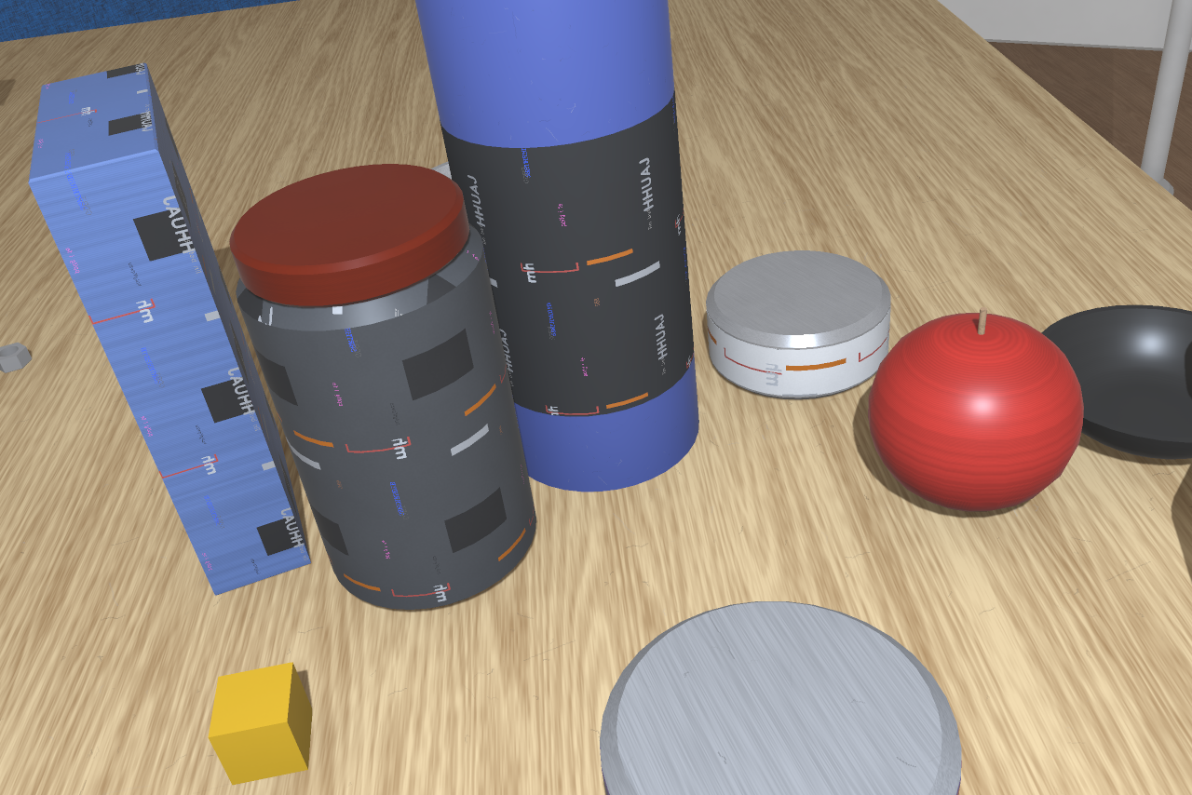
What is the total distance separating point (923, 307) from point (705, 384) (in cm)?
12.3

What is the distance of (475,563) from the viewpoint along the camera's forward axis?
40.2 centimetres

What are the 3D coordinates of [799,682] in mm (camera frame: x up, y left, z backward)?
(-61, -43, -231)

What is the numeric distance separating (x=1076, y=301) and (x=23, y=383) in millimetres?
550

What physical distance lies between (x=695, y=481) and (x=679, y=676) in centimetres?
22.3

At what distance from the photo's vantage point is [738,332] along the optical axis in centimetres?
48.6

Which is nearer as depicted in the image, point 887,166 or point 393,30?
point 887,166

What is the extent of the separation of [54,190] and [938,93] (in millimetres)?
614

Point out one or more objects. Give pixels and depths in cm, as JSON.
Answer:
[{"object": "can", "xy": [798, 324], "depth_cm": 48.1}, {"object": "cube", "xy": [261, 723], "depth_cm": 34.7}]

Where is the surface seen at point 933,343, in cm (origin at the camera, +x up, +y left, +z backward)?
(2.0, -12.4, -39.8)

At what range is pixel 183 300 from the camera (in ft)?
1.200

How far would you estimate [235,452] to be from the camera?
403 millimetres

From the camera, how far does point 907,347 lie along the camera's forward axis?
40.6 centimetres

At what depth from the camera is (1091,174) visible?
640 millimetres

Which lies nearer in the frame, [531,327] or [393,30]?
[531,327]

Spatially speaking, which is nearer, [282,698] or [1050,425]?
[282,698]

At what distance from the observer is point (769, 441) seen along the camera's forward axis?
47.3 cm

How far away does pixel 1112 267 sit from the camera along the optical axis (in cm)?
55.5
